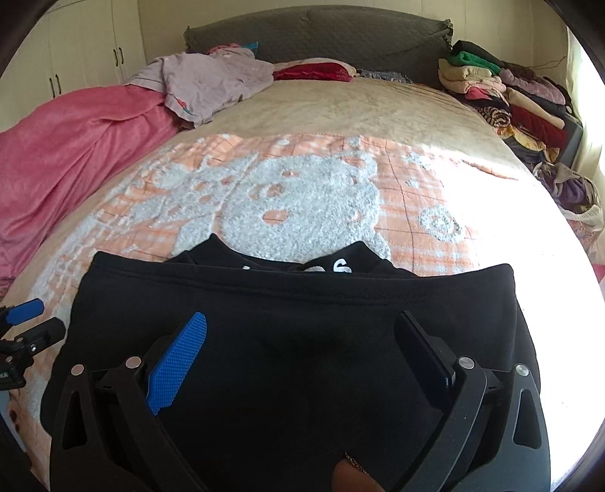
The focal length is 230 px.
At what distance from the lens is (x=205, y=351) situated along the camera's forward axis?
13.9 cm

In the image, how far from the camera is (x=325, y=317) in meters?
0.155

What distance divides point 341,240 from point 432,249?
0.096 metres

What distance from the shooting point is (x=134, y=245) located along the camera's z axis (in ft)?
0.769

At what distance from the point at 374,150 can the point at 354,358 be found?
13.33 inches

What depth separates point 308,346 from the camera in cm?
14.1

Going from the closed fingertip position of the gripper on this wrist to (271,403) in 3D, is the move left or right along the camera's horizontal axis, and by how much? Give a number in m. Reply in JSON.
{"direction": "left", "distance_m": 0.018}

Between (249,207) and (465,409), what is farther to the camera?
(249,207)

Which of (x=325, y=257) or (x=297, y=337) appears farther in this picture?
(x=325, y=257)

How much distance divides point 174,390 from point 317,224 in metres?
0.203

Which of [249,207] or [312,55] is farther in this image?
[312,55]

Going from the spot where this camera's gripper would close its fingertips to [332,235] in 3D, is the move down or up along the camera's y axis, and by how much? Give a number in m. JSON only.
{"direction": "up", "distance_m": 0.049}

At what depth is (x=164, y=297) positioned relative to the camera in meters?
0.167

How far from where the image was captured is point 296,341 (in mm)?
144

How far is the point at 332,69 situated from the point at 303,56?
0.537 m

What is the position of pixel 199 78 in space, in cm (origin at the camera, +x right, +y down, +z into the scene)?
(-35.0, -59.1, 58.9)

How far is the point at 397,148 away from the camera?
37.5 cm

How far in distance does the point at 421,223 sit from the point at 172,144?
1.851 feet

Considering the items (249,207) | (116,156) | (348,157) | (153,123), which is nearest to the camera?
(249,207)

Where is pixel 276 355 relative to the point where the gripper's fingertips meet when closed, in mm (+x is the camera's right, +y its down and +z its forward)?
(-16, 32, 8)

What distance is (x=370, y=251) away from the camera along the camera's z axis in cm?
19.2

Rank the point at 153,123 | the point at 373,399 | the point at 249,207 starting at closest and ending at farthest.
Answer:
the point at 373,399, the point at 249,207, the point at 153,123

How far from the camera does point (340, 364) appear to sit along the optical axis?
132mm

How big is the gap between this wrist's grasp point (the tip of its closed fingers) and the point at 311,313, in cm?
3.1

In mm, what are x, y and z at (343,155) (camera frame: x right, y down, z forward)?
(67, -147, 342)

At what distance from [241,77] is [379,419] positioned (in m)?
1.300

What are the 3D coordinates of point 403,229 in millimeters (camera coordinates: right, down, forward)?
(111, -20, 233)
